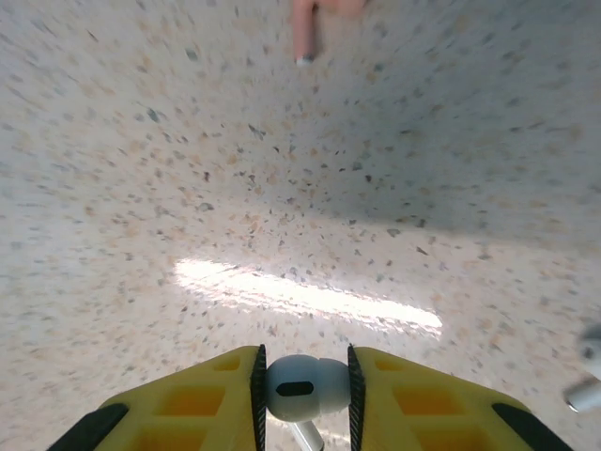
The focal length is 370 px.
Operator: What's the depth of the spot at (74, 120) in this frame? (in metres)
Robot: 0.142
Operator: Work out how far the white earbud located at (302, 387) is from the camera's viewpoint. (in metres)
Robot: 0.085
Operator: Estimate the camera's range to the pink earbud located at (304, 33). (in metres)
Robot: 0.113
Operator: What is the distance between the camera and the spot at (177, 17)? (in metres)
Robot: 0.123
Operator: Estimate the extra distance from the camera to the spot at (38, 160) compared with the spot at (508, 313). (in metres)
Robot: 0.021
